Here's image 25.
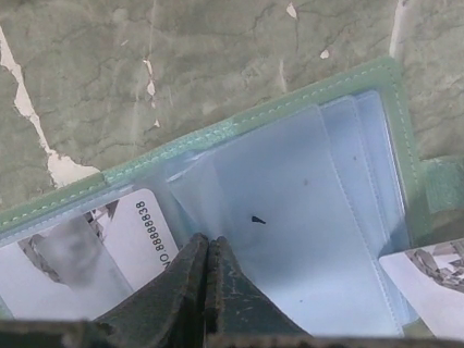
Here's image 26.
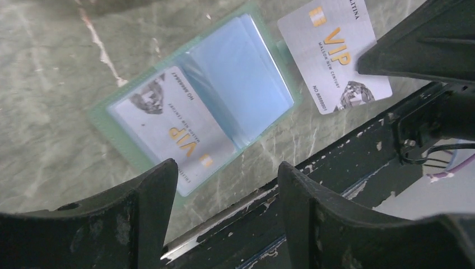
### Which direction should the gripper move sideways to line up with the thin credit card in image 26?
right

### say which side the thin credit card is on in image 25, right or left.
left

